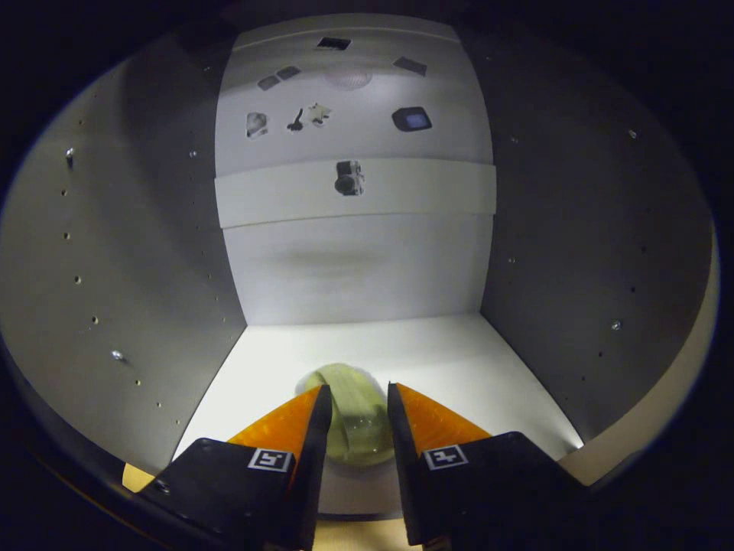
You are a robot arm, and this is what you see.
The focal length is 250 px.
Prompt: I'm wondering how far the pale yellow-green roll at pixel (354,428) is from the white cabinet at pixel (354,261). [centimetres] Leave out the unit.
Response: 22

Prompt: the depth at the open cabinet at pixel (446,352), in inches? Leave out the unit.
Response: 10

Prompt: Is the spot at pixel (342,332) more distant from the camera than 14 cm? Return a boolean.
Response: True

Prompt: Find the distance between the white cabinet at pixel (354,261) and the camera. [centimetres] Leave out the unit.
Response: 30

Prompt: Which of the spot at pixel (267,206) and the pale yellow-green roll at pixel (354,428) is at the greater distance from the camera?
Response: spot at pixel (267,206)

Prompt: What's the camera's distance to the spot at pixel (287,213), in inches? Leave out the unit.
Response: 11

